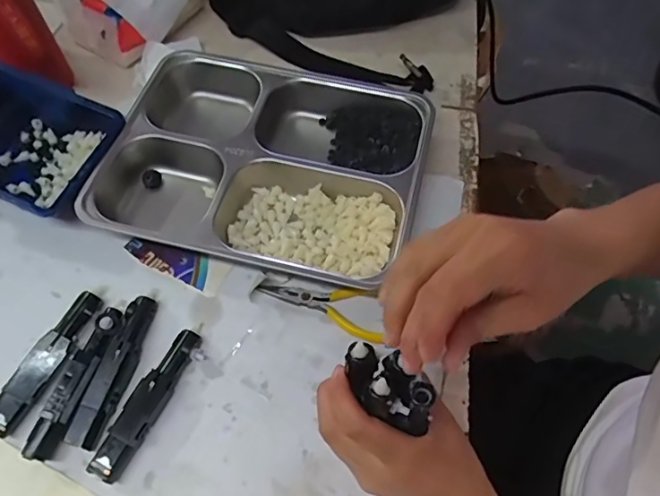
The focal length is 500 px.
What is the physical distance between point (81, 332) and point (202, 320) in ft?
0.32

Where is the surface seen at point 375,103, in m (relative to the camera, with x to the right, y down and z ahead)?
(0.044, -0.140, 0.488)

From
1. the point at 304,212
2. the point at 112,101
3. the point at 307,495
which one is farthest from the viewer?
the point at 112,101

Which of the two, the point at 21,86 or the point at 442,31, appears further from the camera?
the point at 442,31

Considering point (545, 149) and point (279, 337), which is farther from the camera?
point (545, 149)

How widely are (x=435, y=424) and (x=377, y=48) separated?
40.9 cm

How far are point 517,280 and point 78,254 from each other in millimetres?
368

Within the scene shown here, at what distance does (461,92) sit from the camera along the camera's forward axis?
21.04 inches

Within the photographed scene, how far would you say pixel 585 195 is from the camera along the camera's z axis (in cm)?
133.8

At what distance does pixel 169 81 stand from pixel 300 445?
361mm

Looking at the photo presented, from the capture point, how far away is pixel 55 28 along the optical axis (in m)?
0.54

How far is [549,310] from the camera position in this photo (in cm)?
26.0

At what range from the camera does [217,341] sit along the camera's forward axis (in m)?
0.41

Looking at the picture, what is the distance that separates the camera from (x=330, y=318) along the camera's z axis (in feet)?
1.36

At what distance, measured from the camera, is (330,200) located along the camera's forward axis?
0.45m

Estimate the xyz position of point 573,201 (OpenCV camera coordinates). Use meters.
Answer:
(0.661, -0.125, 1.360)

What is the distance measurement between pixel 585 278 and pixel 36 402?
0.39 metres

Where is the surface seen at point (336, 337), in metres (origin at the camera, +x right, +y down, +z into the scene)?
(0.005, 0.074, 0.410)

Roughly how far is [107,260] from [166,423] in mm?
151

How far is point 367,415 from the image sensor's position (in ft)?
0.97

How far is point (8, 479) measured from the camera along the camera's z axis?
36.2cm

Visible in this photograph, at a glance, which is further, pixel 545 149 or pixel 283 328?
pixel 545 149

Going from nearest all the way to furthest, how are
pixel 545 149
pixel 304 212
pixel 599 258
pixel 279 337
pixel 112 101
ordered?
pixel 599 258 < pixel 279 337 < pixel 304 212 < pixel 112 101 < pixel 545 149
